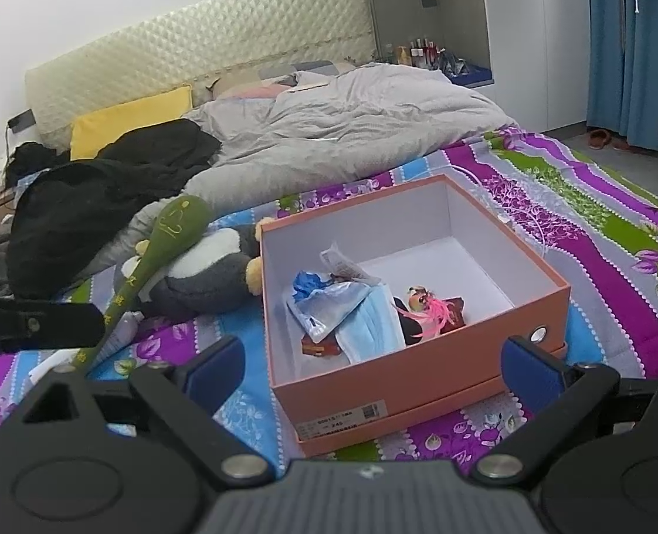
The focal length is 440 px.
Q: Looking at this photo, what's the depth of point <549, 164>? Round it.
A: Around 83 cm.
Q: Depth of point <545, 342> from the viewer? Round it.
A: Around 42 cm.
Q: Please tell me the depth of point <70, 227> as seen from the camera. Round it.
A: Around 81 cm.
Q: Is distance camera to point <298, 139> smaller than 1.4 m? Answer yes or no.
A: Yes.
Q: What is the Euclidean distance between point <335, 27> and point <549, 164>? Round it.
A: Around 157 cm.
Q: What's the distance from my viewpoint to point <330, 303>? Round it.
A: Around 56 cm.
